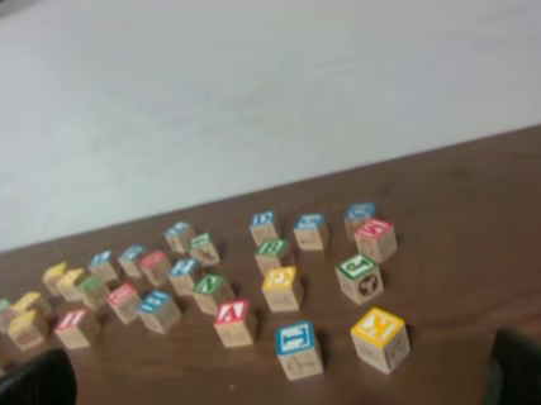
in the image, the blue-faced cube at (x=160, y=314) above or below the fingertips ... above
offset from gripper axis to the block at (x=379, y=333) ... right by 79 mm; down by 126 mm
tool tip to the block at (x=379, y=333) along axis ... 170 mm
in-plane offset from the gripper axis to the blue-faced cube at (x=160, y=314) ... left by 114 mm; down by 187 mm
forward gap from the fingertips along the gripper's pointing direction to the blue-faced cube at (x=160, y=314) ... 274 mm
